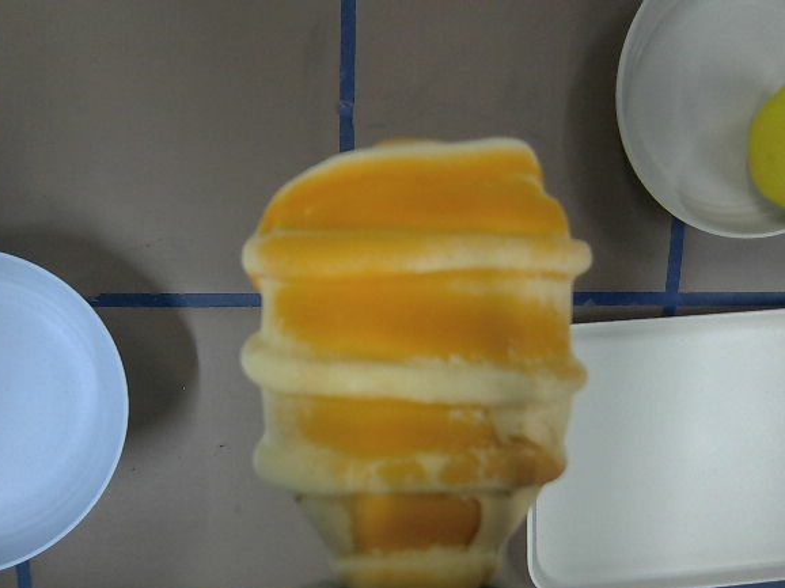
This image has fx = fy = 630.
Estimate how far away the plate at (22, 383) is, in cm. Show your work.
Physical span ~ 20.2 cm
Opposite edges: (21, 260), (21, 560)
Apparent span = 560 - 260 = 300 px
Depth = focal length * physical span / apparent span = 630 * 20.2 / 300 = 42.4 cm
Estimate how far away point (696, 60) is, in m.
0.427
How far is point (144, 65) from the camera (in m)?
0.414
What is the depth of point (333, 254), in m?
0.107
